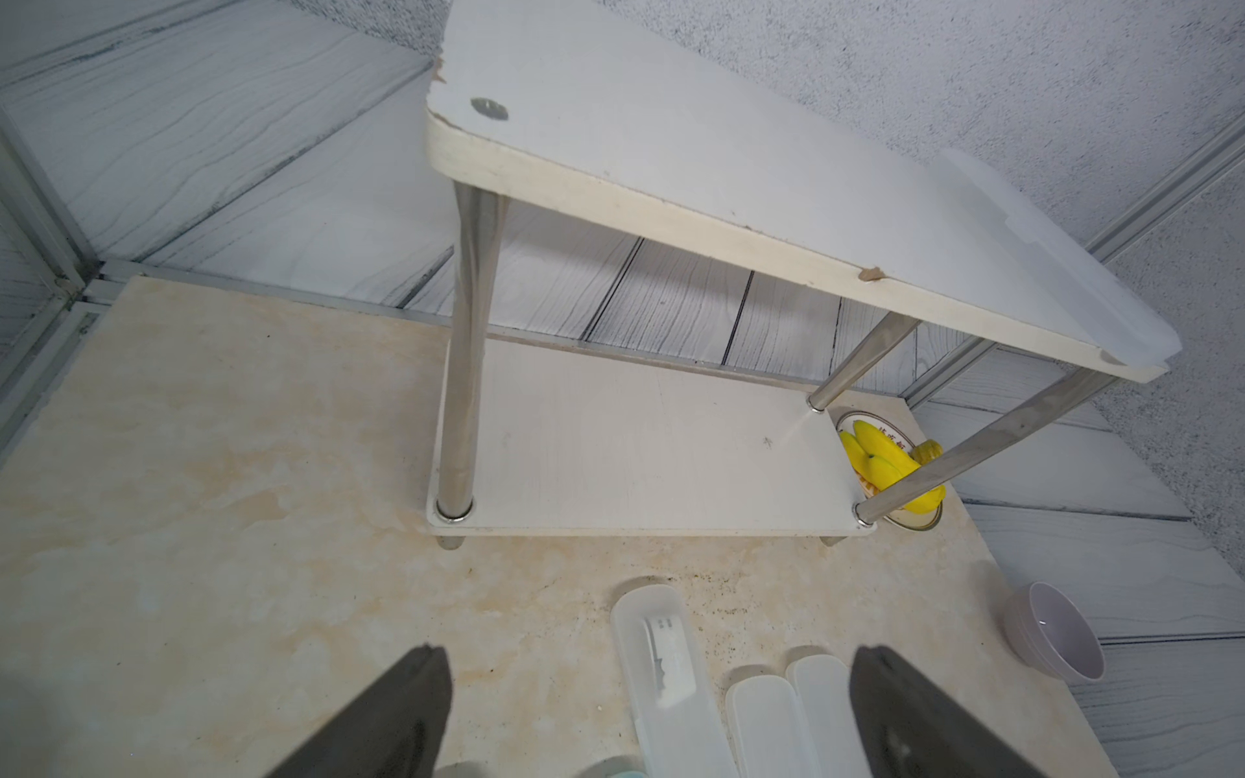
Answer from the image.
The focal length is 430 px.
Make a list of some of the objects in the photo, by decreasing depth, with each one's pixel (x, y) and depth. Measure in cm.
1. oval plate: [904, 518], 62.3 cm
2. yellow banana: [873, 441], 61.1 cm
3. yellow banana: [880, 473], 60.1 cm
4. light purple cup: [1043, 627], 58.4 cm

